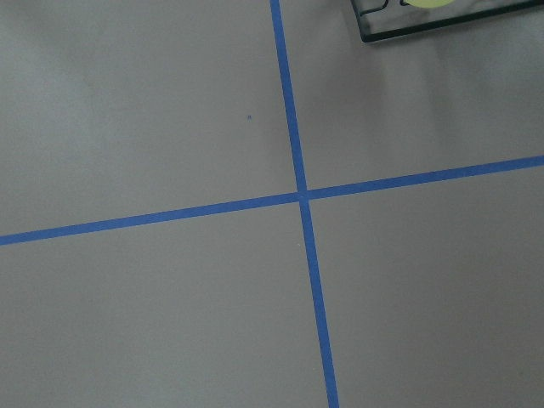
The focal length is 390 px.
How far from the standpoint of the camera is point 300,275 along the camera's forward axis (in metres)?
0.398

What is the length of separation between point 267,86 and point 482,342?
0.333 meters

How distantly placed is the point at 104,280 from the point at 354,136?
0.302 meters

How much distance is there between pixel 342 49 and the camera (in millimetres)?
415

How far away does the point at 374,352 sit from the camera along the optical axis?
38.5 centimetres

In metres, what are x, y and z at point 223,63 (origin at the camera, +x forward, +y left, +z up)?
(0.427, 0.052, 0.154)

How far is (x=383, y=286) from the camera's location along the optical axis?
0.390 meters

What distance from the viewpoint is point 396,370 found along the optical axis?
38.2cm

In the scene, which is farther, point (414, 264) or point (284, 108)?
point (284, 108)

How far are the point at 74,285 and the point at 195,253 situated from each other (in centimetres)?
13.6

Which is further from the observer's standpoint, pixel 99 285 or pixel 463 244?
pixel 99 285

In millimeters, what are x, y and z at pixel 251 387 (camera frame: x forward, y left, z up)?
(393, 21, -181)

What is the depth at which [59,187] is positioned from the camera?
432 mm

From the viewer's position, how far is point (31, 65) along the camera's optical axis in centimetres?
44.8

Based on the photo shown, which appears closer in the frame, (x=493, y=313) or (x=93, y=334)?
(x=493, y=313)

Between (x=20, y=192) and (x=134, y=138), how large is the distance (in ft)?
0.463

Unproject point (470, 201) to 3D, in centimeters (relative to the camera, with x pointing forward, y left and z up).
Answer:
(38.9, -19.6, 0.4)

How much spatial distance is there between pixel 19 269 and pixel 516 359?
515 millimetres

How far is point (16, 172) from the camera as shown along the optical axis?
438 mm

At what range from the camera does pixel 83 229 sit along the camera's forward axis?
424 millimetres

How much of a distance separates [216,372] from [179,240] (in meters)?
0.139
